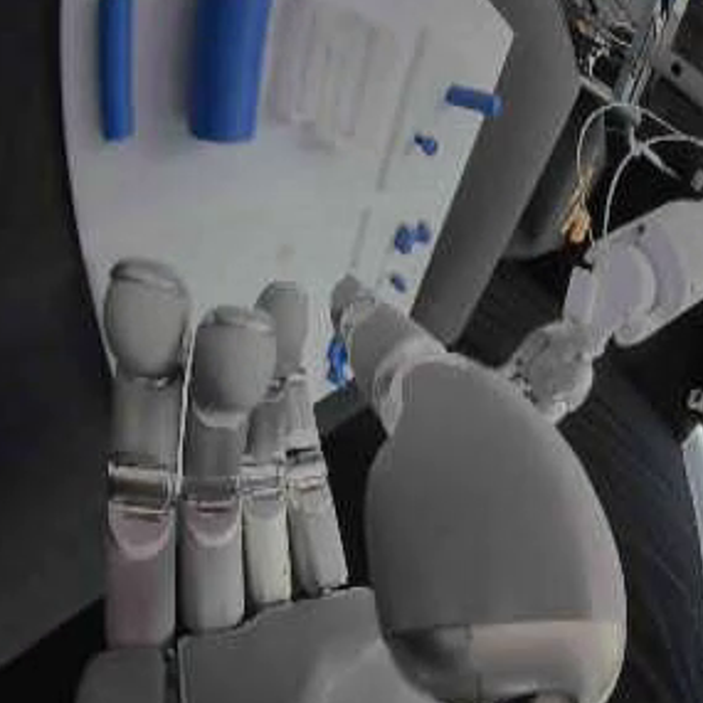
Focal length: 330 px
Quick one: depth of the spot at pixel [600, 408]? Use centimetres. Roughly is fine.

Around 167 cm

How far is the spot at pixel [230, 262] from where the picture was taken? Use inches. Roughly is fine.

Around 8 in

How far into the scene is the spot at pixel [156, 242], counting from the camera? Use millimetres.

Around 158 mm

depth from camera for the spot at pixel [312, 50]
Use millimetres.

Around 161 mm

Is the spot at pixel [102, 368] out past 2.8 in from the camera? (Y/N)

Y

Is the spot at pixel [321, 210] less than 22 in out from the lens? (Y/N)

Y

